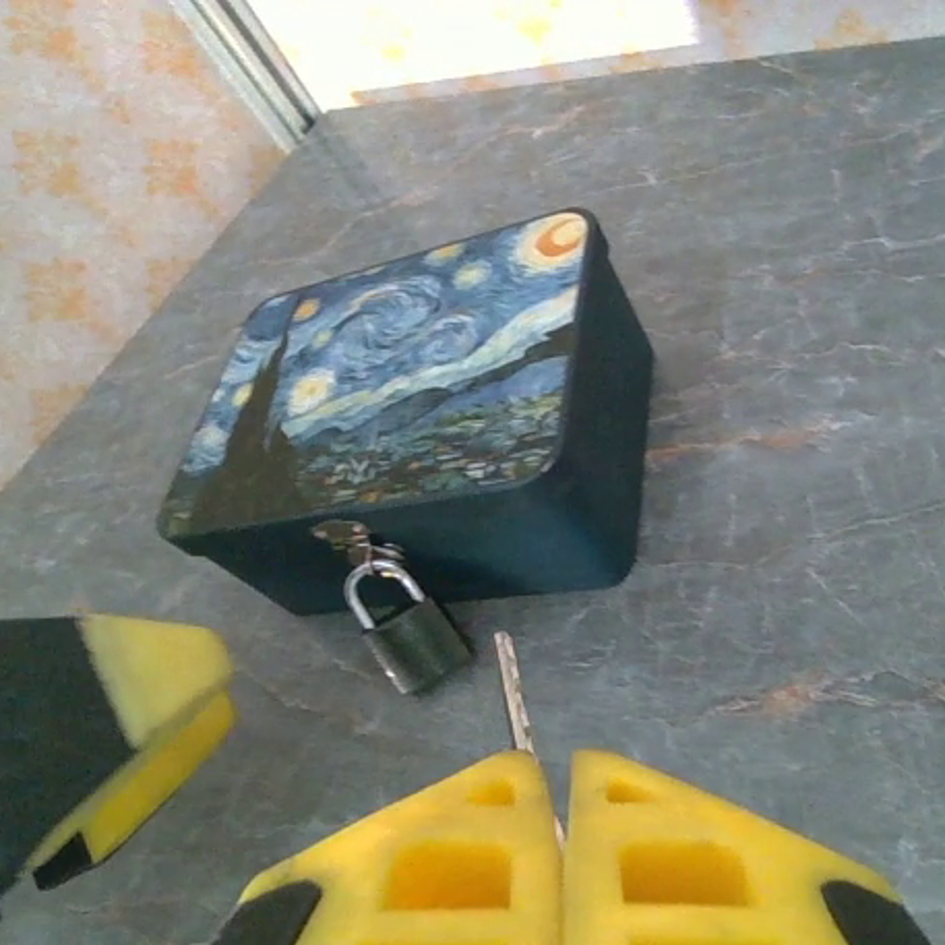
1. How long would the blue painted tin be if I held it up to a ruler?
Approximately 18.9 centimetres
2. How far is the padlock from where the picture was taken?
Approximately 29.8 centimetres
